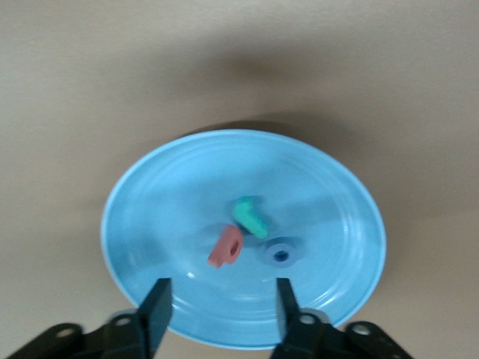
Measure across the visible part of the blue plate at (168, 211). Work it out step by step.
Real size ~ 19.0 cm
Edges: (102, 240), (385, 240)
Apparent size = 385 - 102 = 283 px
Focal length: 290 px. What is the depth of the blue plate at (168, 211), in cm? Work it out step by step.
Depth = focal length * real size / apparent size = 290 * 19.0 / 283 = 19.5 cm
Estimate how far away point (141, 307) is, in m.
0.127
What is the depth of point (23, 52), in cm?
17.2
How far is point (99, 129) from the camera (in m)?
0.191
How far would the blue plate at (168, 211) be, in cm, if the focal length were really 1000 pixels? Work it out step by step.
Depth = focal length * real size / apparent size = 1000 * 19.0 / 283 = 67.1 cm
